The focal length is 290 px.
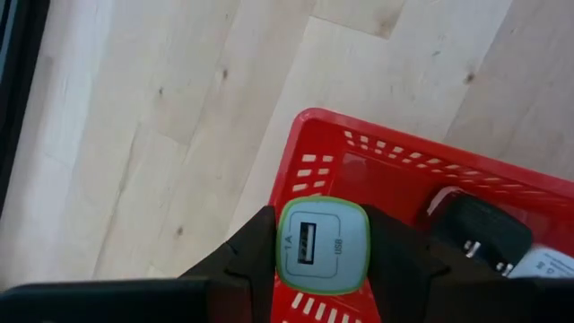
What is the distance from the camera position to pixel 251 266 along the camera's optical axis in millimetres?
64

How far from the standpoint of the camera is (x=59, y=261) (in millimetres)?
242

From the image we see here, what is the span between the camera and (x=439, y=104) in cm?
15.0

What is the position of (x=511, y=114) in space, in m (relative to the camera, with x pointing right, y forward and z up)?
(0.109, 0.140, 0.024)

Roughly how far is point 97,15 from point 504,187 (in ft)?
0.91

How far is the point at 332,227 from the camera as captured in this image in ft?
0.29

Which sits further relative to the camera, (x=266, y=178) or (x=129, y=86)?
(x=129, y=86)

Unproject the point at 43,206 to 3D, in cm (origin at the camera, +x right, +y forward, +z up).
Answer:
(-20.9, 24.4, -3.6)

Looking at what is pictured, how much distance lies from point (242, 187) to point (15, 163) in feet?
0.72

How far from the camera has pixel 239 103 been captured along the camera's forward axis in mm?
184

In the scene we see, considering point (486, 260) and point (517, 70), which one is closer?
point (486, 260)

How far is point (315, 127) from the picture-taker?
0.395 ft

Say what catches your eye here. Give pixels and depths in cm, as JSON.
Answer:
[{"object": "small green-edged charger", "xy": [323, 244], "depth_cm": 8.9}, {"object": "red basket", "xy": [404, 170], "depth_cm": 15.5}]

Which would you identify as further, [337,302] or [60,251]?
[60,251]

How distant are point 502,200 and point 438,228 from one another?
47mm

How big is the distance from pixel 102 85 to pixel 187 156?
0.300ft

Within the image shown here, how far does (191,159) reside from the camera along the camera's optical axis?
0.646ft

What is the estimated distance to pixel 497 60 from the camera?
141 millimetres
